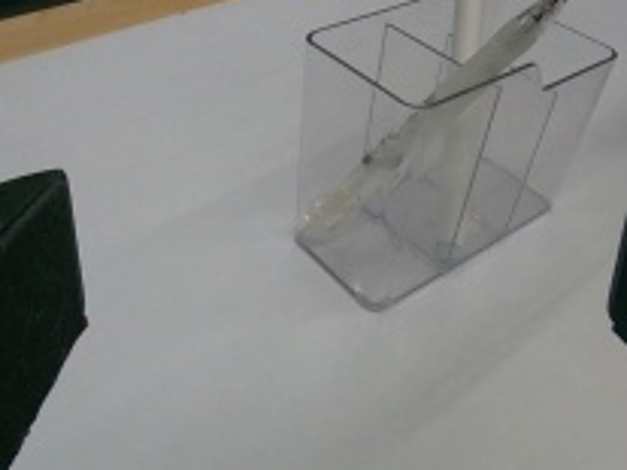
**which one closer to camera, the point at (364, 359) or the point at (534, 19)?
1: the point at (364, 359)
2: the point at (534, 19)**
2

**From where this photo was taken, how far away is the point at (455, 204)?
1: 26.5cm
2: 187.9cm
3: 50.9cm
4: 97.8cm**
1

**Looking at this photo, what's the depth of the point at (146, 453)?
1: 44.9cm
2: 88.5cm
3: 11.6cm
4: 22.8cm**
4

**What is the depth value of the point at (416, 438)?
1: 23.9cm
2: 45.8cm**
1

